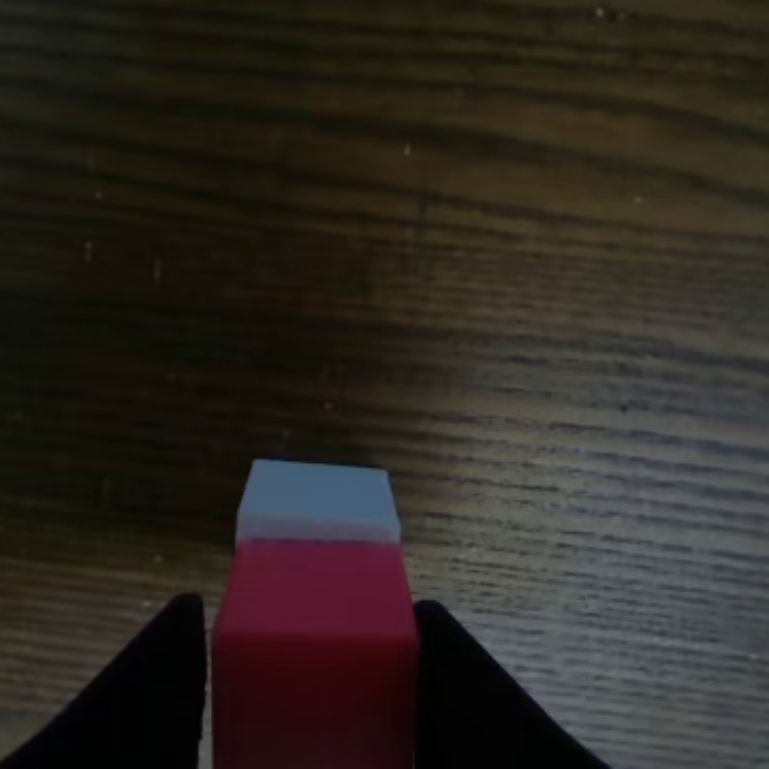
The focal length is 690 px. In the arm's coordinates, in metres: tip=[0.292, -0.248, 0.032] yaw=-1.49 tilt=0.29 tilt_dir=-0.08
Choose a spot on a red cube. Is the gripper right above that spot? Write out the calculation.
Red cube: pixel (312, 599)
Where the gripper would land: (298, 642)
Offset right in the image ≈ 0.002 m
Offset up in the image ≈ 0.010 m
Image right, in the arm's axes = (cos(yaw), sin(yaw)) = (cos(-1.49), sin(-1.49)) = (0.081, -0.997)
Image up, in the arm's axes = (-sin(yaw), cos(yaw)) = (0.997, 0.081)
Move = offset right * image right + offset up * image up = 0.002 * (0.081, -0.997) + 0.010 * (0.997, 0.081) = (0.010, -0.001) m
New position = tip + move = (0.292, -0.248) + (0.010, -0.001) = (0.302, -0.249) m
Distance to move = sqrt(0.010^2 + (-0.001)^2) = 0.010 m
Lined up (within 0.02 m)? 0.010 < 0.02, so yes
